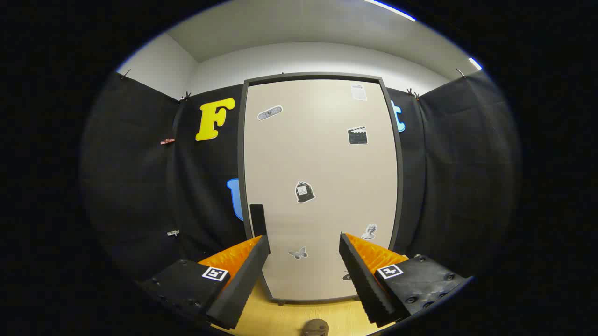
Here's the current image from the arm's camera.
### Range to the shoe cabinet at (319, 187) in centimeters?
31.3

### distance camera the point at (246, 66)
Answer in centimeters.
80.8

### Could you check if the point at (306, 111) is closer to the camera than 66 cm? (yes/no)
yes

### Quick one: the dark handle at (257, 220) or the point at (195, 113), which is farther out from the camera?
point at (195, 113)

